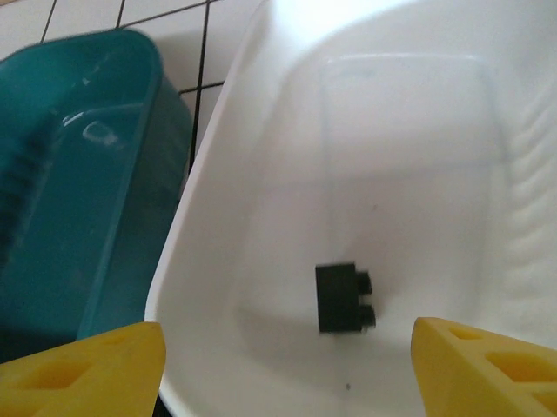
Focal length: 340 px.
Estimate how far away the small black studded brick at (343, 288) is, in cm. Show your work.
True size ~ 3.1 cm
Opposite edges: (342, 263), (347, 332)
Size in the image = sqrt((347 - 342)**2 + (332 - 263)**2) = 69 px
Depth = focal length * true size / size in the image = 340 * 3.1 / 69 = 15.3 cm
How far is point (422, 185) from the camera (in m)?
0.20
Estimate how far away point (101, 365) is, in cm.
6.7
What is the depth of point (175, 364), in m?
0.14
